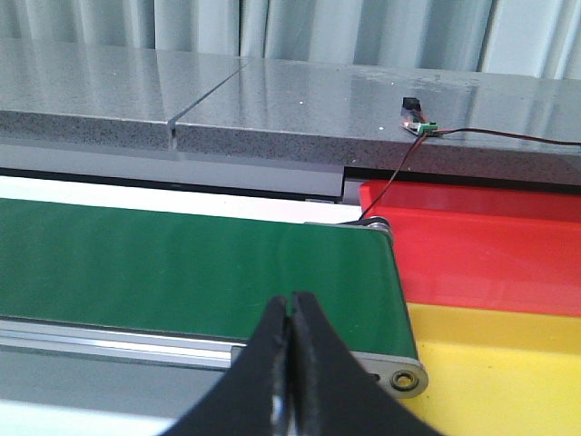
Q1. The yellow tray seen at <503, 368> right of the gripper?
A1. yes

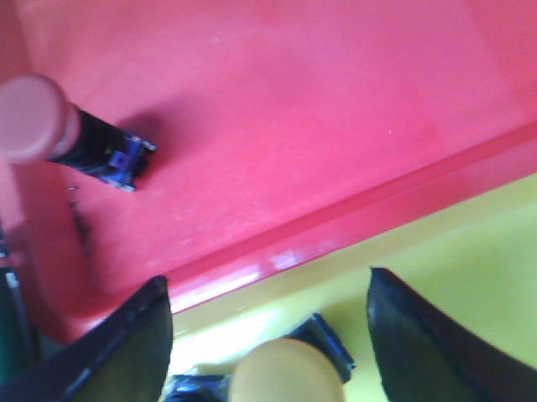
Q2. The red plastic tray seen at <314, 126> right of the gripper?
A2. yes

